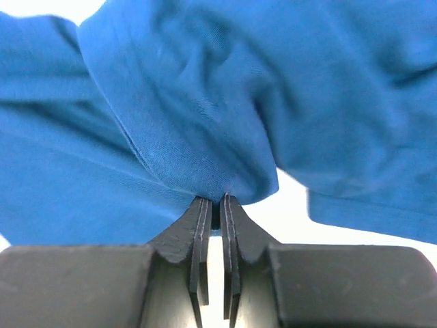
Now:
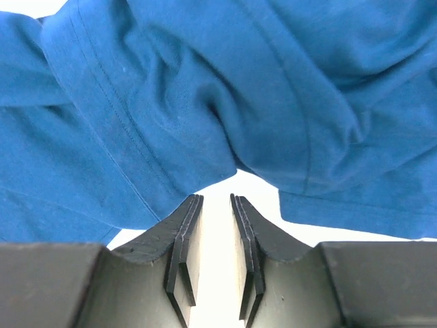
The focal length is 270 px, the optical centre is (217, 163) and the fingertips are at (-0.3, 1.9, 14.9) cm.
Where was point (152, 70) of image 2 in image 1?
[194, 55]
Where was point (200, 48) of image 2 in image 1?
[252, 33]
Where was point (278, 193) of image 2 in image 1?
[308, 193]
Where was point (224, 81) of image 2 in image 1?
[272, 73]
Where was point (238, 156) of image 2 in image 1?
[278, 154]
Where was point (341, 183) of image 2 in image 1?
[376, 185]
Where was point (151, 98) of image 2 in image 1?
[191, 86]
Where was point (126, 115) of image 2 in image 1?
[162, 107]
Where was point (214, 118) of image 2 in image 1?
[257, 112]
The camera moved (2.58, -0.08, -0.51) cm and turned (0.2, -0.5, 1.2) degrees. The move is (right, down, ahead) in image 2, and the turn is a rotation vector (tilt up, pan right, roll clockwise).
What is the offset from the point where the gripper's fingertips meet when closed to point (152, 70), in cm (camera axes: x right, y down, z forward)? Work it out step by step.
Same point in image 1: (194, 55)
Lens distortion: small
With the camera's turn undone = (194, 55) rotated by (-0.2, 0.5, -1.2) degrees = (194, 57)
Disparity in x = 194 − 152 = 42 px
Pixels from centre = 194 − 217 = -23 px
Depth = (focal length × move right − pixels from centre × move ahead) ÷ disparity = (270 × 2.58 − (-23) × (-0.51)) ÷ 42 = (696.6 − 11.73) ÷ 42 = 684.87 ÷ 42 = 16.3 cm
Right of the camera = (x − centre x) × depth ÷ focal length = (152 − 217) × 16.3 ÷ 270 = -3.9 cm
Down from the camera = (y − centre y) × depth ÷ focal length = (70 − 163) × 16.3 ÷ 270 = -5.6 cm
From the fingertips = (right, down, depth) − fingertips = (-3.9, -5.6, 16.3) − (-0.3, 1.9, 14.9) = (-3.6, -7.5, 1.4) cm
Is that point where the fingertips would close? no
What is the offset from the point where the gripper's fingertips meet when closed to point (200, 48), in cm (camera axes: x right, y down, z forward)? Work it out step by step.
Same point in image 1: (252, 33)
Lens distortion: small
With the camera's turn undone = (252, 33) rotated by (-0.2, 0.5, -1.2) degrees = (252, 33)
Disparity in x = 252 − 200 = 52 px
Pixels from centre = 252 − 217 = 35 px
Depth = (focal length × move right − pixels from centre × move ahead) ÷ disparity = (270 × 2.58 − 35 × (-0.51)) ÷ 52 = (696.6 − (-17.85)) ÷ 52 = 714.45 ÷ 52 = 13.7 cm
Right of the camera = (x − centre x) × depth ÷ focal length = (200 − 217) × 13.7 ÷ 270 = -0.9 cm
Down from the camera = (y − centre y) × depth ÷ focal length = (48 − 163) × 13.7 ÷ 270 = -5.8 cm
From the fingertips = (right, down, depth) − fingertips = (-0.9, -5.8, 13.7) − (-0.3, 1.9, 14.9) = (-0.6, -7.7, -1.2) cm
Is that point where the fingertips would close? no
